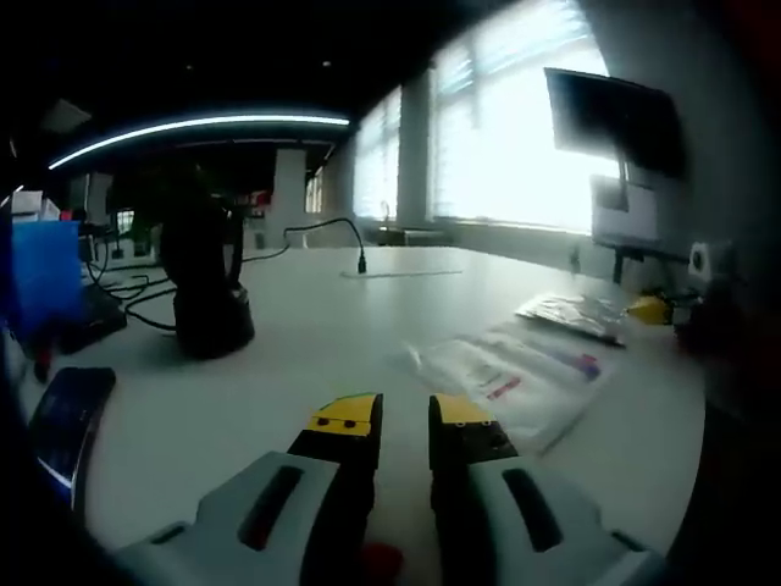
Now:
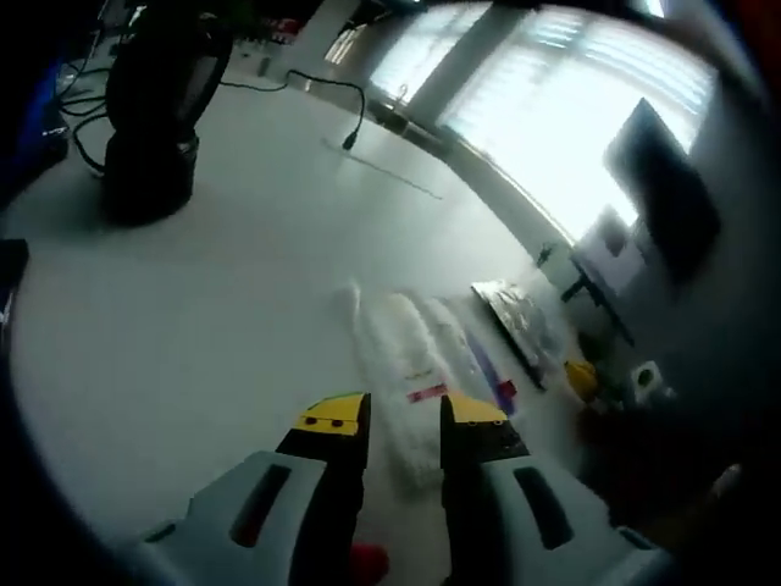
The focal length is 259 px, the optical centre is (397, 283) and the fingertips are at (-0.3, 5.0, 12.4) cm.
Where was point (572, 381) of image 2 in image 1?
[646, 318]
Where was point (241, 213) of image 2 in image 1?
[299, 335]
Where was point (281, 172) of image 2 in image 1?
[318, 304]
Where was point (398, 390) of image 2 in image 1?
[475, 395]
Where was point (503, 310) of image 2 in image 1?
[551, 313]
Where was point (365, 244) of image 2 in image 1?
[408, 323]
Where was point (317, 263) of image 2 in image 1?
[374, 345]
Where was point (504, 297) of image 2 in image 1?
[548, 304]
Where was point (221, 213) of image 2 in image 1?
[284, 338]
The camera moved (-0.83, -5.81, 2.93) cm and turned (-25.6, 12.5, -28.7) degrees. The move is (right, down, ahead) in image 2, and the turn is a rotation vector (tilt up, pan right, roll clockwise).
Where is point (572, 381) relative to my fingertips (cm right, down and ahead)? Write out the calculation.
In image 1: (646, 318)
Lens distortion: too large to triangulate
Depth by eye ≈ 24.8 cm
Right of the camera ≈ 21.6 cm
Down from the camera ≈ 12.0 cm
From the fingertips = (right, down, depth) - fingertips = (21.6, 12.0, 24.8) - (-0.3, 5.0, 12.4) = (21.9, 7.0, 12.4) cm
Between the fingers? no
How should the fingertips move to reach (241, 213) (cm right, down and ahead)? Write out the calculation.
In image 1: (299, 335)
Lens distortion: too large to triangulate
Depth by eye ≈ 17.8 cm
Right of the camera ≈ -12.8 cm
Down from the camera ≈ -5.8 cm
From the fingertips = (right, down, depth) - fingertips = (-12.8, -5.8, 17.8) - (-0.3, 5.0, 12.4) = (-12.5, -10.8, 5.4) cm
Between the fingers? no
